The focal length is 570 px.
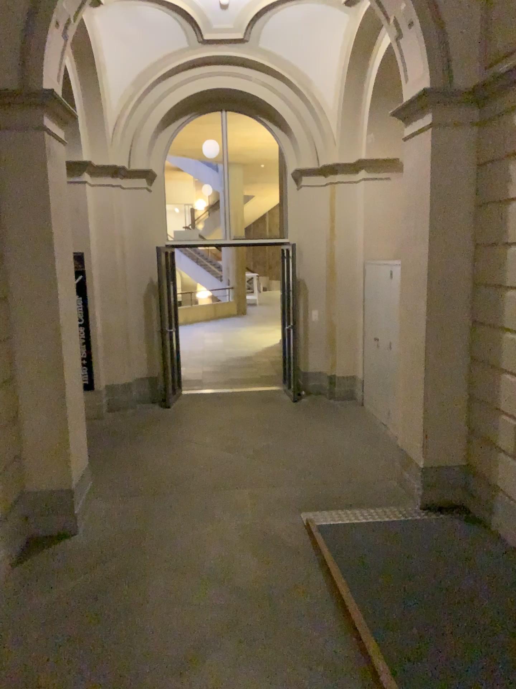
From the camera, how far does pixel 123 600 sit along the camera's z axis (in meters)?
3.41

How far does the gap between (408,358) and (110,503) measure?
2681 millimetres

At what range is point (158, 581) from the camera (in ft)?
11.8

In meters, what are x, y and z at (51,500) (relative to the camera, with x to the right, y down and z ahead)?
(-1.51, 1.20, 4.20)

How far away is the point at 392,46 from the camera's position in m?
4.46

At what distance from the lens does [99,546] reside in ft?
13.2

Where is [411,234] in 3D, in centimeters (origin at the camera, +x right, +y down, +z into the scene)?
(117, -78, 436)

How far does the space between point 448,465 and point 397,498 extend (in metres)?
0.49

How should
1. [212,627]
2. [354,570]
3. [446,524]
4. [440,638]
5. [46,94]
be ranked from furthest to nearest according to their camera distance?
[446,524] > [46,94] > [354,570] > [212,627] > [440,638]

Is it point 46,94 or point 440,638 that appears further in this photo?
point 46,94

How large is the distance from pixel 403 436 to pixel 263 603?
204cm

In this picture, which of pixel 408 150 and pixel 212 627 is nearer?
pixel 212 627

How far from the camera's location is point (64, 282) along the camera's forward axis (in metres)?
4.14

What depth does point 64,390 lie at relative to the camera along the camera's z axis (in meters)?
4.14

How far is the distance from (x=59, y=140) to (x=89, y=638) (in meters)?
3.20

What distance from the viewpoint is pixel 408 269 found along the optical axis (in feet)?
14.6

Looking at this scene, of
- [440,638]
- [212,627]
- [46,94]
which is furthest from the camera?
[46,94]

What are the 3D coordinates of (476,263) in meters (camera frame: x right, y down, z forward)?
(1.63, -0.54, 4.27)

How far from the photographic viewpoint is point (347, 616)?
2.96 m

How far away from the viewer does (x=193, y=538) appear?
4.10 m

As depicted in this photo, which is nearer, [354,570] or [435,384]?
[354,570]

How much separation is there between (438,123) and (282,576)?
129 inches

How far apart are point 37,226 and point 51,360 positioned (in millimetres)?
945
